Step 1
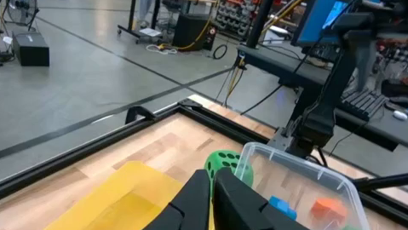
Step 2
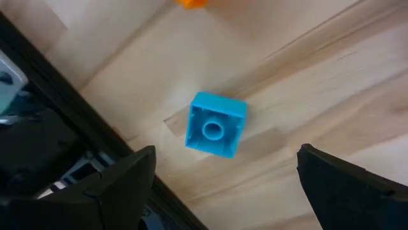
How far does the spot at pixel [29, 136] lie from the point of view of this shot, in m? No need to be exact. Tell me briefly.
The camera is 0.1 m from the spot at pixel [29, 136].
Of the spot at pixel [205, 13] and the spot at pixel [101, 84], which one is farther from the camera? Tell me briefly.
The spot at pixel [101, 84].
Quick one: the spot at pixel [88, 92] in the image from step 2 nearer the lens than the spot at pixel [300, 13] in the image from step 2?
No.
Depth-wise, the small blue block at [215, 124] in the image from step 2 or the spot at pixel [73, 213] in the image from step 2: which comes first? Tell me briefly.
The spot at pixel [73, 213] in the image from step 2 is nearer.
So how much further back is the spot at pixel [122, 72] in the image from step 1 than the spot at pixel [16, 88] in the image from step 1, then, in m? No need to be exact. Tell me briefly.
Approximately 1.0 m.
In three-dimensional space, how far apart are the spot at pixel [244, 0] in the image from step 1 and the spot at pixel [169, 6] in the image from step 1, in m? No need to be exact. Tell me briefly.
roughly 1.6 m
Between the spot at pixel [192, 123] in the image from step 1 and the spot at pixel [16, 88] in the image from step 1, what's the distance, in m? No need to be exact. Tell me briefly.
Roughly 2.4 m in a straight line.
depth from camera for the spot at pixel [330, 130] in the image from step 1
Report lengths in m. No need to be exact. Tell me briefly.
Looks like 0.7 m.
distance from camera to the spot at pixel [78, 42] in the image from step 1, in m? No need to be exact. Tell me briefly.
The depth is 4.0 m.
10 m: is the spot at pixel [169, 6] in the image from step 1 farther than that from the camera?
No.
